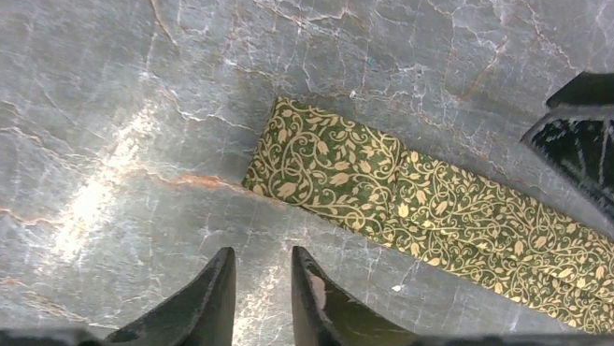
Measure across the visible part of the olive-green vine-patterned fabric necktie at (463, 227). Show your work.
True size ≈ 5.2 cm
Opposite edges: (446, 269), (484, 178)
Size in pixels = √((484 − 446)² + (269 − 178)²) = 99 px
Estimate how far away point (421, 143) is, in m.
0.21
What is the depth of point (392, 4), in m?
0.20
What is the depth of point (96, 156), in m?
0.19
